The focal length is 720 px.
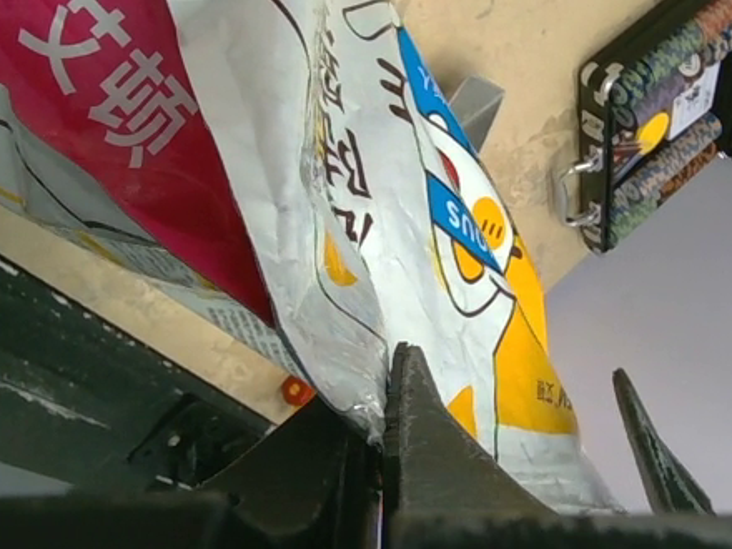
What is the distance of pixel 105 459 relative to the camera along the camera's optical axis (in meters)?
0.555

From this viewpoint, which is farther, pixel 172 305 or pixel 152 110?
pixel 172 305

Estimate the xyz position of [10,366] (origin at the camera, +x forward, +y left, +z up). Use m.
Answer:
(0.447, 0.211, -0.055)

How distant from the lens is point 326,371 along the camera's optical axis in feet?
0.346

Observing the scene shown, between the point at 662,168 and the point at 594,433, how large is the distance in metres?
0.315

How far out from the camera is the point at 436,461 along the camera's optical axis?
86 millimetres

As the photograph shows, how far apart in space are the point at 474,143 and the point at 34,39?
0.424m

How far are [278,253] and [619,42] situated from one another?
0.603 meters

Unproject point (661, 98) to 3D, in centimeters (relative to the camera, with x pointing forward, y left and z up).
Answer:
(66.2, -28.6, 17.0)

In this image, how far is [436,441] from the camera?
0.093m

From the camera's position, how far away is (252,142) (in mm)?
111

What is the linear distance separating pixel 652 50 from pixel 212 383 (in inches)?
18.73

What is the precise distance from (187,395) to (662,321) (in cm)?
56.7

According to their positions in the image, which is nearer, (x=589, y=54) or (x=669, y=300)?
(x=589, y=54)

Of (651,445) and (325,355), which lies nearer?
(325,355)

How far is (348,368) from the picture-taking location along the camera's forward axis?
0.364 ft

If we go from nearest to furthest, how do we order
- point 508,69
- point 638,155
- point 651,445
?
1. point 651,445
2. point 508,69
3. point 638,155

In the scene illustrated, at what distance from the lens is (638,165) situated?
778 mm

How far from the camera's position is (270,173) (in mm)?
109

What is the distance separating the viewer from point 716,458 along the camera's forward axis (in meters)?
0.756

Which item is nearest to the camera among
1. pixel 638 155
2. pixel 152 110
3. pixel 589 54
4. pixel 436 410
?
pixel 436 410

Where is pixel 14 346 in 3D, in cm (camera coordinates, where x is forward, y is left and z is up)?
(43.9, 20.5, -4.2)

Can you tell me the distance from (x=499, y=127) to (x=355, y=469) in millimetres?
549
